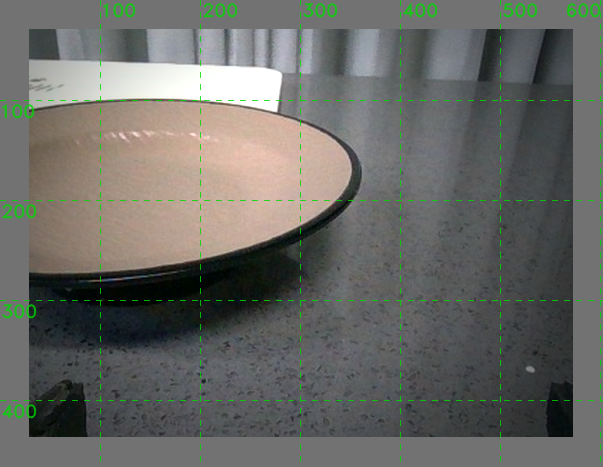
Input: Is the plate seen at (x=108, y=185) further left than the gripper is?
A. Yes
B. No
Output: A
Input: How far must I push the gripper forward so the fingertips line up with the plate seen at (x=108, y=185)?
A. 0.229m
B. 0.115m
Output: A
